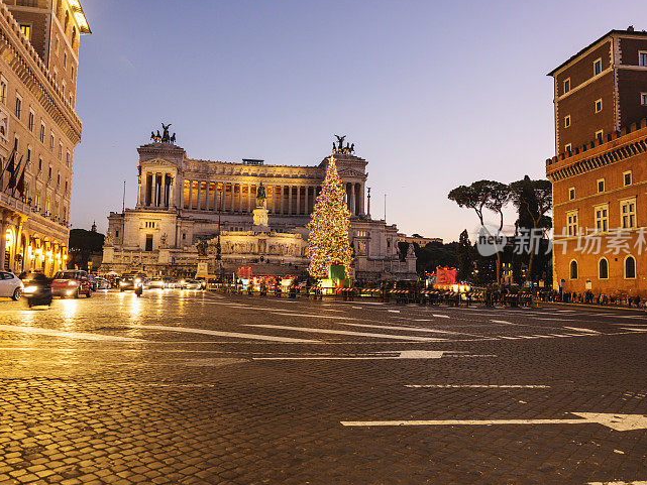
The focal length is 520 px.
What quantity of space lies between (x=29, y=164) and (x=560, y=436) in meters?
45.6

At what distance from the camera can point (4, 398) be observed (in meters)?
5.41

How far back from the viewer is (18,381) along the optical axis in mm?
6282

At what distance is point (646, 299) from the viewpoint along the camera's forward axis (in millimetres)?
38021

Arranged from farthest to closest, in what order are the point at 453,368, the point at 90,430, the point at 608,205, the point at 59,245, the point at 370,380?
the point at 59,245 → the point at 608,205 → the point at 453,368 → the point at 370,380 → the point at 90,430

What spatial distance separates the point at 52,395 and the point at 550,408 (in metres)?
5.56

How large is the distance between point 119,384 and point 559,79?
2116 inches

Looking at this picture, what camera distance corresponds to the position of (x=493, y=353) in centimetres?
1055

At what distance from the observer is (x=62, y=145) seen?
173 feet

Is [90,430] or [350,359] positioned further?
[350,359]

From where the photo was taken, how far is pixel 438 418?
5303 millimetres

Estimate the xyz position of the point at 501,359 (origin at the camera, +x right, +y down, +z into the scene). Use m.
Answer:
(3.27, 2.16, 9.74)

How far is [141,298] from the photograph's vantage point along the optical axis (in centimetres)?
2949

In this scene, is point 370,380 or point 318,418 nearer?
point 318,418

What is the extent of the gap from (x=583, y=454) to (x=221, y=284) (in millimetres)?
53141

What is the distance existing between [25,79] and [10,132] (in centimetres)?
526

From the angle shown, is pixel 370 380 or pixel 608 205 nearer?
pixel 370 380

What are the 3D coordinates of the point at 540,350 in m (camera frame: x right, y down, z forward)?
(4.61, 2.30, 11.30)

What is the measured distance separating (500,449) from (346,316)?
15.4 m

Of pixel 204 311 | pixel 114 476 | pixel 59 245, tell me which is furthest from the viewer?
pixel 59 245

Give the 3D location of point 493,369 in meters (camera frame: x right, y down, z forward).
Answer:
(2.73, 2.05, 8.52)

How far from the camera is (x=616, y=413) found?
5768 millimetres

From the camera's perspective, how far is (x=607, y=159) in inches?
1664
